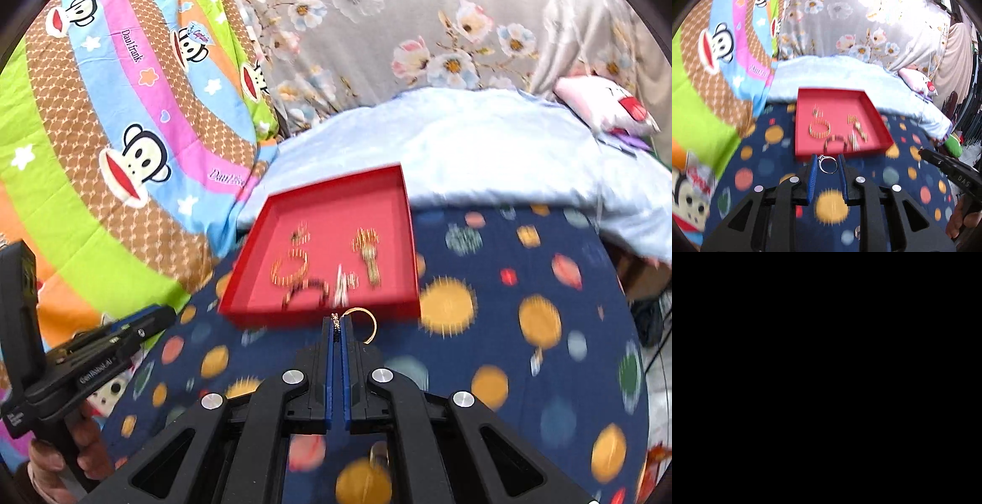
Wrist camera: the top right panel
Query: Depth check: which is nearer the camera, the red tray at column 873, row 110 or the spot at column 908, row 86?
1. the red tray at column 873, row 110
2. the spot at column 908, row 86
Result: 1
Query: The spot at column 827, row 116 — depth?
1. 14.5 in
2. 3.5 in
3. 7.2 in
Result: 1
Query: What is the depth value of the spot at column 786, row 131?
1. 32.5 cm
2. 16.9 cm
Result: 1
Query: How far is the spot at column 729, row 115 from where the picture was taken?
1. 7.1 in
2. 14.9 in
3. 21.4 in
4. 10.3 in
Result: 4
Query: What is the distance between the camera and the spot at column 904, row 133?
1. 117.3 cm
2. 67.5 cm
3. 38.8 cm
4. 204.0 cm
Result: 3
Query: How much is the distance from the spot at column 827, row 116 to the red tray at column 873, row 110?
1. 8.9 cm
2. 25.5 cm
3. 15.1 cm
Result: 3
